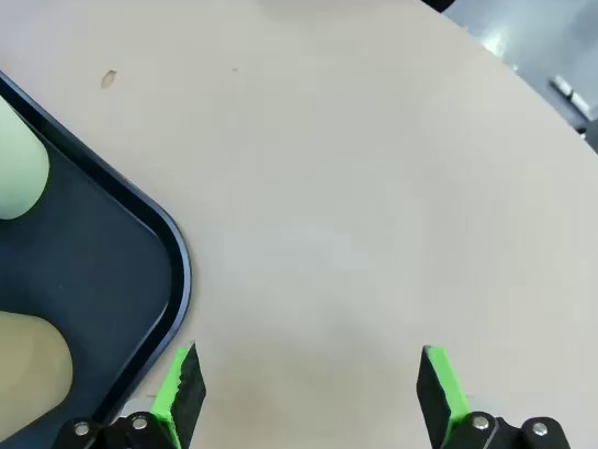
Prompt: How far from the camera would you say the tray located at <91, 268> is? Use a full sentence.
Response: The distance from the camera to the tray located at <91, 268> is 23.4 centimeters.

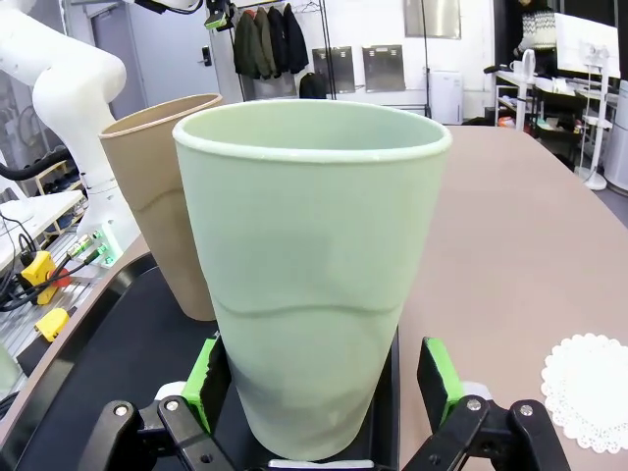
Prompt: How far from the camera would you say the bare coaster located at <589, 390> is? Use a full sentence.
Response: The distance from the camera to the bare coaster located at <589, 390> is 16.7 centimeters.

